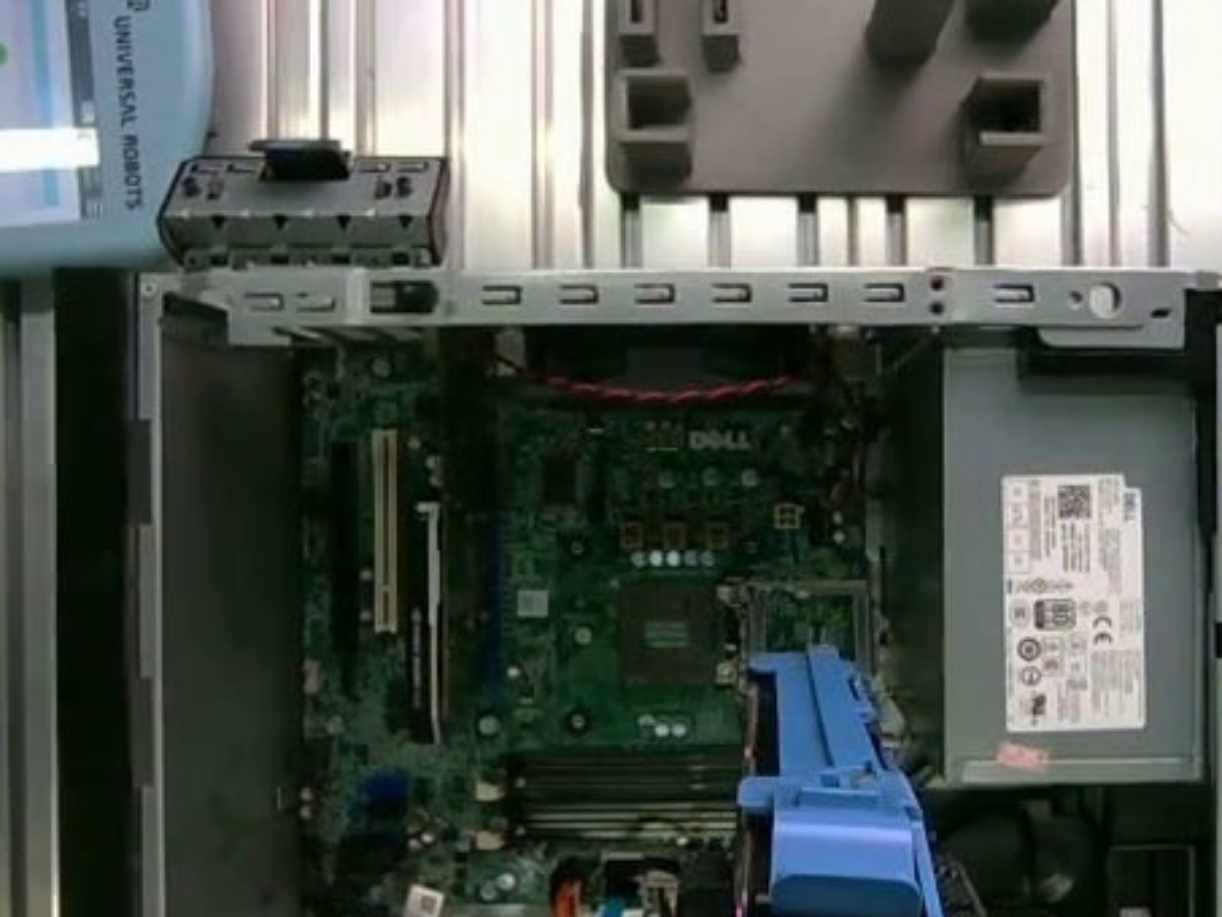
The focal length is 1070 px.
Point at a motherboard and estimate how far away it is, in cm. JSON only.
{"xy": [551, 565], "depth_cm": 46.0}
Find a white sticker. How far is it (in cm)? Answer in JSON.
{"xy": [1072, 529], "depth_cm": 32.3}
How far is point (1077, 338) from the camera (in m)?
0.310
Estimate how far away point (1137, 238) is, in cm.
48.1
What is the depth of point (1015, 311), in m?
0.308
